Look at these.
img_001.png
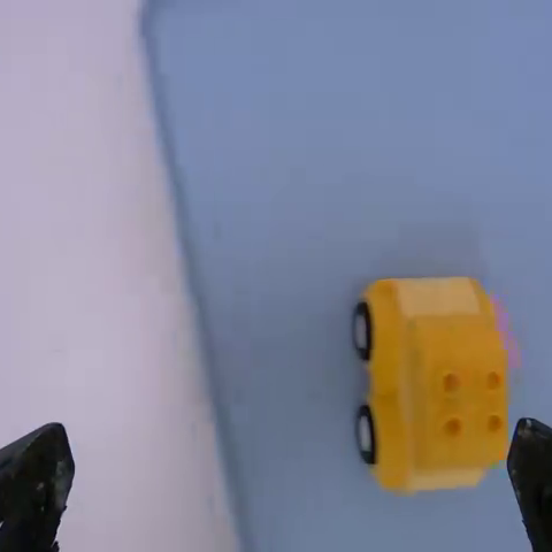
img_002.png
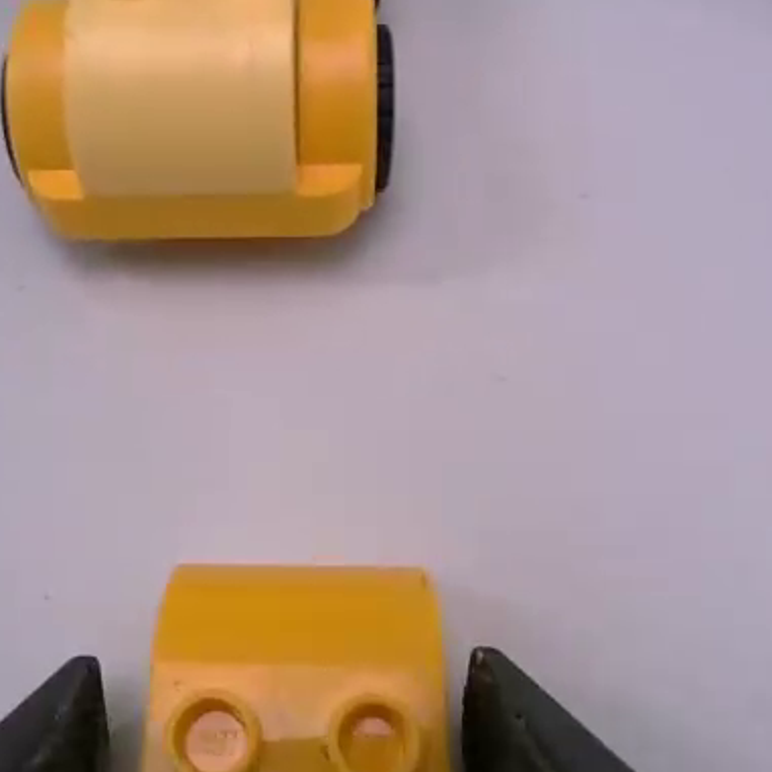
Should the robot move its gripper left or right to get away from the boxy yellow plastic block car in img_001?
left
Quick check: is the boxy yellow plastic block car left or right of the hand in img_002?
left
